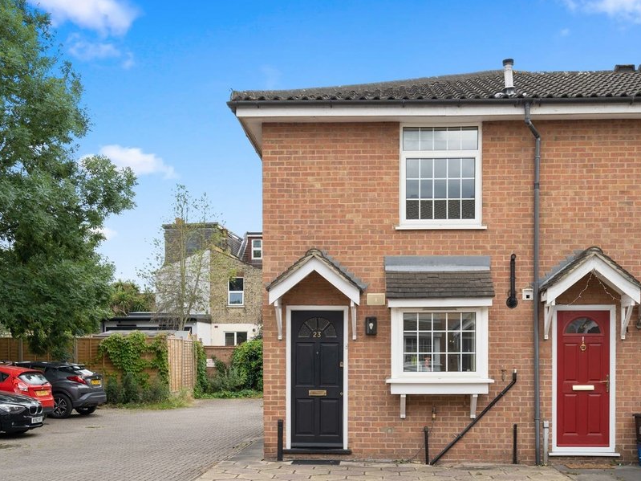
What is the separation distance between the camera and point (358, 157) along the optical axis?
41.1 ft

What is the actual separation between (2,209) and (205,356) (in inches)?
459

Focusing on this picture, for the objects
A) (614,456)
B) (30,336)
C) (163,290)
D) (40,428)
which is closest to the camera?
(614,456)

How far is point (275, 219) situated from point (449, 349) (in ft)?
11.6

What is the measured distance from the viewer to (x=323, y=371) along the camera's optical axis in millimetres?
12402

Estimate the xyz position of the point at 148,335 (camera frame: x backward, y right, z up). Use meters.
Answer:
(-26.36, -5.92, -3.25)

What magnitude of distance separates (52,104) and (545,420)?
1561 centimetres

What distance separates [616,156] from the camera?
1226cm

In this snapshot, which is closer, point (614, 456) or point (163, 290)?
point (614, 456)

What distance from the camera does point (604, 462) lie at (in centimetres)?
1194

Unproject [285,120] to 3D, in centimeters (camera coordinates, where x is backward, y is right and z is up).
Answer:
(-1250, -58, 197)

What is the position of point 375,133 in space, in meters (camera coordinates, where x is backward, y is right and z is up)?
(-12.53, 0.90, 1.77)

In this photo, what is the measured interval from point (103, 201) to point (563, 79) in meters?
14.5

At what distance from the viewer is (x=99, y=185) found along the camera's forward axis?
23309 mm

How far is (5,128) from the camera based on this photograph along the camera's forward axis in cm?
2073

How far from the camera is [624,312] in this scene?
38.9 ft

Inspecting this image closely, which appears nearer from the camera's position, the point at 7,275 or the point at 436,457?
the point at 436,457

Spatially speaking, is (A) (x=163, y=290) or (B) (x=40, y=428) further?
(A) (x=163, y=290)

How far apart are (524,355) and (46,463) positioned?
8.11 meters

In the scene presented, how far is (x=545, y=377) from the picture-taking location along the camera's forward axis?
12115mm

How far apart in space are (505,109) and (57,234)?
14.7 metres

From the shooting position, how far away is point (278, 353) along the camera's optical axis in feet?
40.7

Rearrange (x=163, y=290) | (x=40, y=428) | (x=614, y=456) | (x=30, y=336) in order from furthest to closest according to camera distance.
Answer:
(x=163, y=290) > (x=30, y=336) > (x=40, y=428) > (x=614, y=456)
